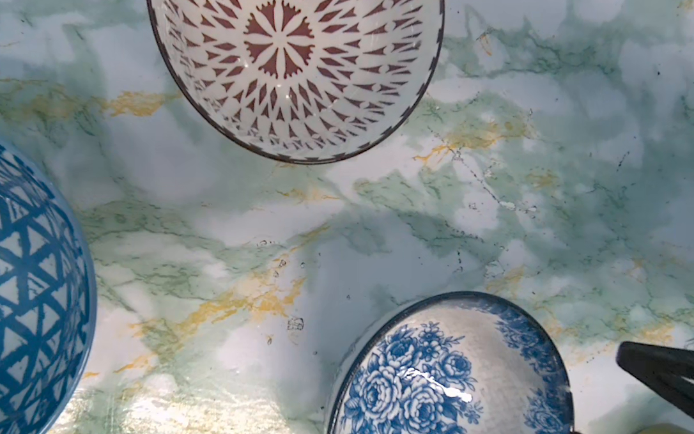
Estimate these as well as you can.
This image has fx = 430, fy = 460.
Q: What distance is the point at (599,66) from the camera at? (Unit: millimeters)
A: 299mm
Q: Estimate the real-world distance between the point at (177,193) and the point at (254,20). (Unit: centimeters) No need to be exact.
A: 8cm
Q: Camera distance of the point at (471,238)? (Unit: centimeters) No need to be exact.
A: 26cm
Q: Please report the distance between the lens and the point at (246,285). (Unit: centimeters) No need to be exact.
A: 21cm
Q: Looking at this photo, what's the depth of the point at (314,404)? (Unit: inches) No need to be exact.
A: 9in
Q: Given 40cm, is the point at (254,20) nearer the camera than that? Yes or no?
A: yes
